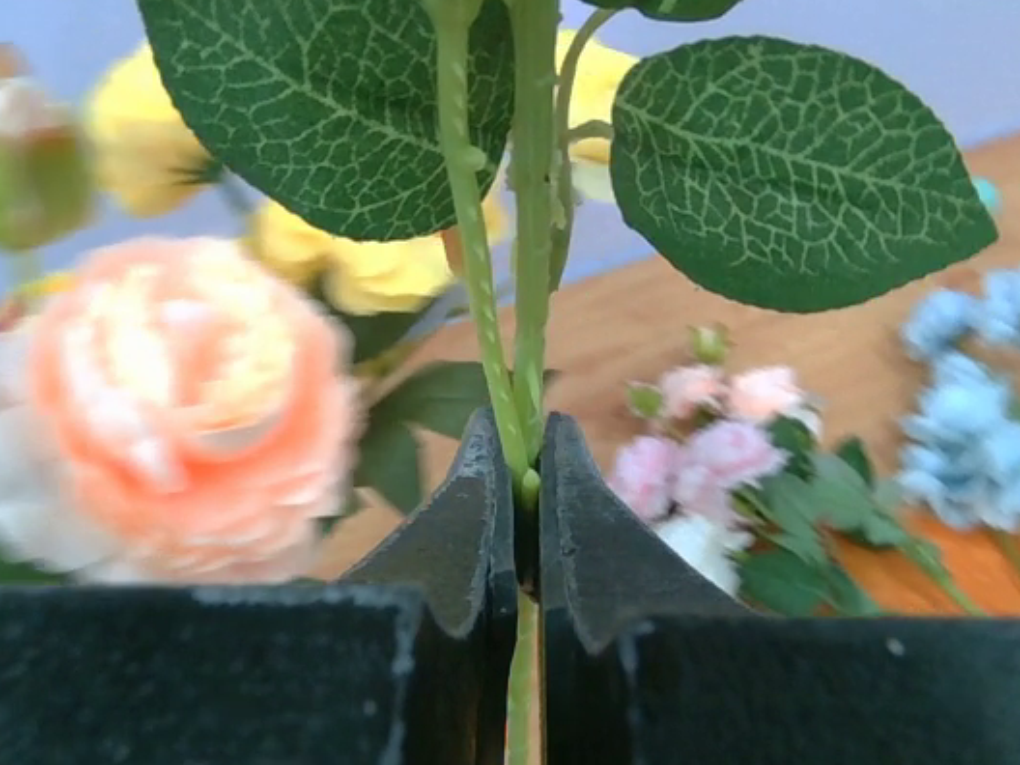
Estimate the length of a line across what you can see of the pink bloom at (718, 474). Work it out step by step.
Real span ≈ 6.7 cm
Edges: (690, 511), (756, 428)
Apparent span = √((756 − 690)² + (511 − 428)²) = 106 px
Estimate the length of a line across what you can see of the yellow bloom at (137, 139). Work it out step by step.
Real span ≈ 3.8 cm
Edges: (104, 77), (173, 207)
Apparent span = √((173 − 104)² + (207 − 77)²) = 147 px
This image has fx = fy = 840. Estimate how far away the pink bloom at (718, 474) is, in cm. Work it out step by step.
Distance from the camera = focal length × real span ÷ apparent span = 840 × 6.7 ÷ 106 = 53.1 cm
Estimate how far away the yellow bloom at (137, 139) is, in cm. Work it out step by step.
Distance from the camera = focal length × real span ÷ apparent span = 840 × 3.8 ÷ 147 = 21.7 cm
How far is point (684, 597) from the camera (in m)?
0.074
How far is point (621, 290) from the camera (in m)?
0.749
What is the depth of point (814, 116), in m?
0.087
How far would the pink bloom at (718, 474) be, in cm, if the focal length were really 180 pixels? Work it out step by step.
Distance from the camera = focal length × real span ÷ apparent span = 180 × 6.7 ÷ 106 = 11.4 cm
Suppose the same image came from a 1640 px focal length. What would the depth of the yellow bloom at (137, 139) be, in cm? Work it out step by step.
Distance from the camera = focal length × real span ÷ apparent span = 1640 × 3.8 ÷ 147 = 42.4 cm
